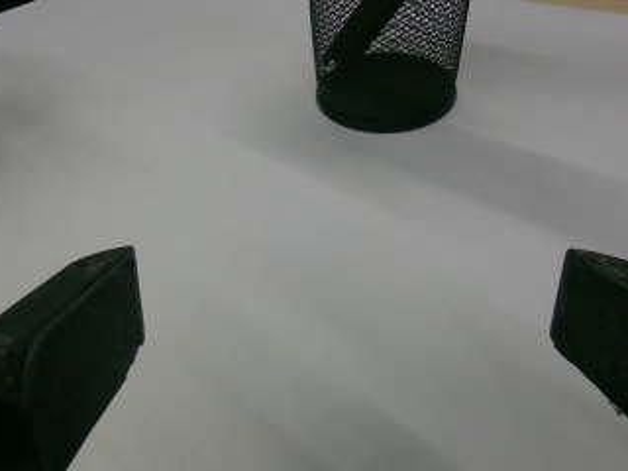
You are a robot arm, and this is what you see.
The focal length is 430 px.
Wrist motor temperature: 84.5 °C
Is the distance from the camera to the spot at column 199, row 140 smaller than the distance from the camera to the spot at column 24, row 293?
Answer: Nope.
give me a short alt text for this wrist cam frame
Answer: Black mesh holder on a white surface
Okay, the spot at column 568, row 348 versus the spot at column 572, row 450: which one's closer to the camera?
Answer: spot at column 568, row 348
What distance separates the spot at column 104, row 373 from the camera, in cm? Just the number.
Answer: 7.2
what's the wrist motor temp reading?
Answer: The wrist motor temperature reads 84.5 °C.
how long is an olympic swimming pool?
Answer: An Olympic swimming pool is 50 metres long.
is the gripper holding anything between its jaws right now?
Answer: No, there's nothing between the jaws.
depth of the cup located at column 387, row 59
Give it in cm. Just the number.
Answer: 20.5
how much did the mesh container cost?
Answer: I can't tell its price from a photo.
